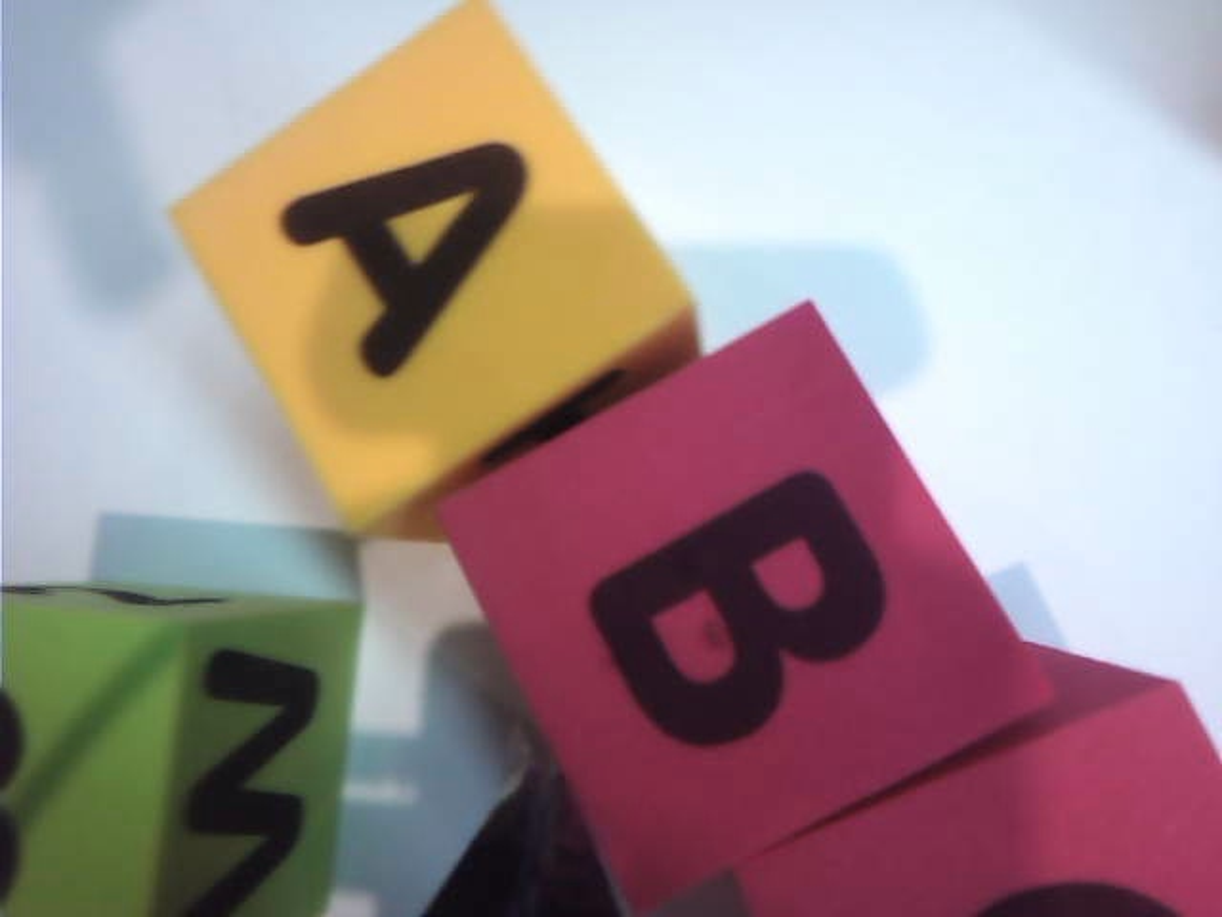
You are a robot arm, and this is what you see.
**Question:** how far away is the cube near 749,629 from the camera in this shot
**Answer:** About 9.2 centimeters.

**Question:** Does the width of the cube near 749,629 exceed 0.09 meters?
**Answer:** No.

